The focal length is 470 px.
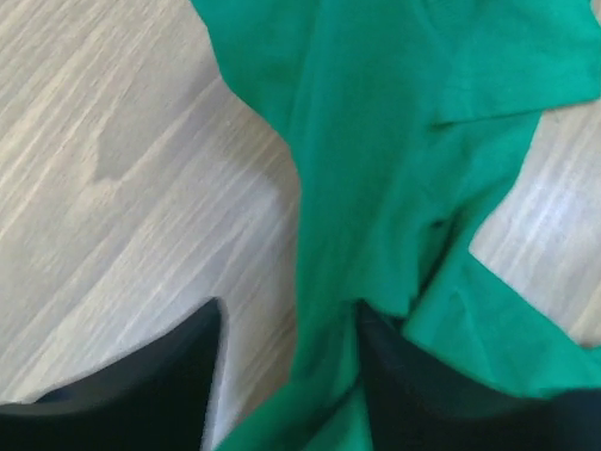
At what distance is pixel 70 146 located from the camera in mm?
227

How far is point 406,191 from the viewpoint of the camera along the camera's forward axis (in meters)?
0.219

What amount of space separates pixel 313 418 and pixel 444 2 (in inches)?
8.33

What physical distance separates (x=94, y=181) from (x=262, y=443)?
14.4 cm

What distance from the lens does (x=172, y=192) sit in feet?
0.740

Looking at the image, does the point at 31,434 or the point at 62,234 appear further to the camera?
the point at 62,234

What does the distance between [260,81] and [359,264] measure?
9.8cm

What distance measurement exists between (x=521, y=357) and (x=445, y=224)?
0.070 meters

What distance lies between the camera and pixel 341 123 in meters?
0.220

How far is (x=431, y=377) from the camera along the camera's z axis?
8.3 centimetres

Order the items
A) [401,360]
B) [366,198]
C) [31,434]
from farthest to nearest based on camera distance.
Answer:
1. [366,198]
2. [401,360]
3. [31,434]

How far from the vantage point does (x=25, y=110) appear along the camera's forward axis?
22.9 centimetres

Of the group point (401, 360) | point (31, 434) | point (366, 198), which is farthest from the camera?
point (366, 198)

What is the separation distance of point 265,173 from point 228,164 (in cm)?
1.8

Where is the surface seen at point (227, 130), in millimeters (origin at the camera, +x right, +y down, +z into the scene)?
(-36, -46, 231)

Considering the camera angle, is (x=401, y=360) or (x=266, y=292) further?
(x=266, y=292)

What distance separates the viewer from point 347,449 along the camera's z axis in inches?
7.60

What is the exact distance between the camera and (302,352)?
0.676ft

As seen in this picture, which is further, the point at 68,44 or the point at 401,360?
the point at 68,44

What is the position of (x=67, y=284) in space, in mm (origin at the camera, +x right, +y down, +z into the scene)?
(-109, 28, 217)

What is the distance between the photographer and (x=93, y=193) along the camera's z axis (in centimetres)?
22.4

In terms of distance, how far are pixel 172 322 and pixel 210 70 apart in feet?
0.408

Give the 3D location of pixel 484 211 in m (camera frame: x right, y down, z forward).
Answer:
(0.088, -0.006, 0.222)
